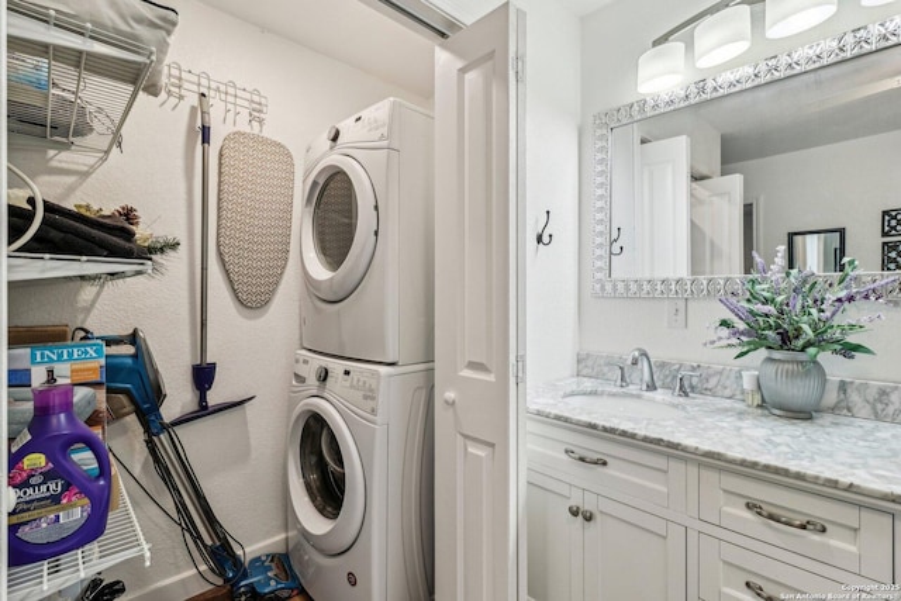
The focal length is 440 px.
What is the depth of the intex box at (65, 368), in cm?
89.0
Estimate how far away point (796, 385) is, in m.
1.392
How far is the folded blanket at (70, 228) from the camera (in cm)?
80.1
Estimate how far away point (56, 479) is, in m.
0.702
